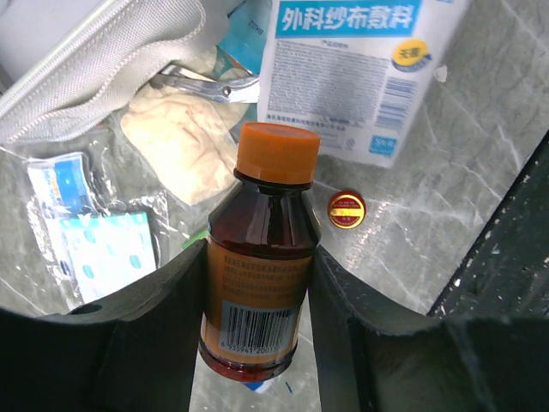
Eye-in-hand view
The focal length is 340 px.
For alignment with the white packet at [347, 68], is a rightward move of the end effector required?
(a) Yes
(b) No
a
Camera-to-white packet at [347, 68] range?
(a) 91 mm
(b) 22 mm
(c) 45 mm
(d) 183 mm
d
